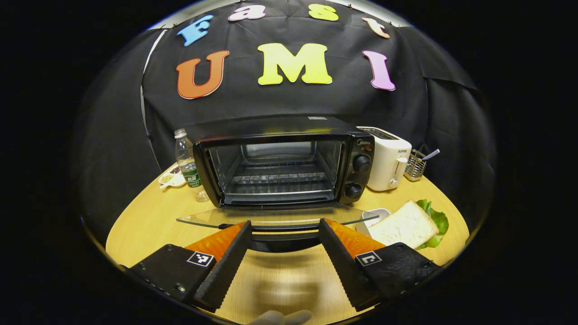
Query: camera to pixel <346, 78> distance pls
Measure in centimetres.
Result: Around 53.0 centimetres.
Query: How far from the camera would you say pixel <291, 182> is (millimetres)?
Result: It's 343 millimetres away.
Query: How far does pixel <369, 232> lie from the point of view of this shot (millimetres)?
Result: It's about 189 millimetres away.
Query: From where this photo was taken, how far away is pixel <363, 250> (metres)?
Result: Pixel <363, 250> sits about 0.076 metres away.
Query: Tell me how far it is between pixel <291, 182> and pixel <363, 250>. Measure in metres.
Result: I get 0.272 metres.
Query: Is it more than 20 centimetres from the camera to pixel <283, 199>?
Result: Yes
